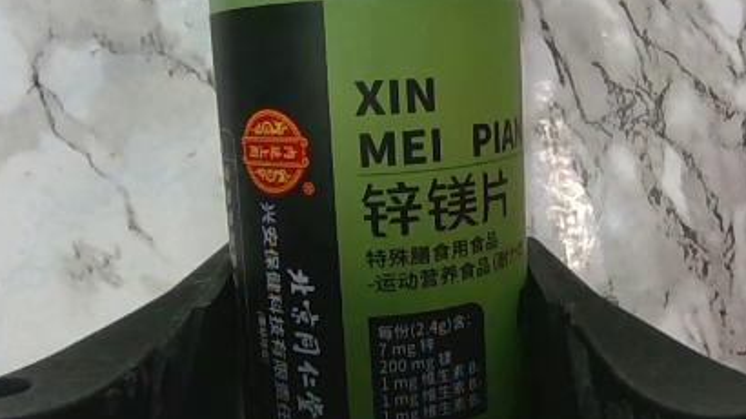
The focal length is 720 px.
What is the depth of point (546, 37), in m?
0.175
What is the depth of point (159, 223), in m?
0.191
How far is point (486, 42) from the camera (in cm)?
10.1
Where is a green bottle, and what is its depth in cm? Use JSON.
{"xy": [364, 6], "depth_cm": 9.2}
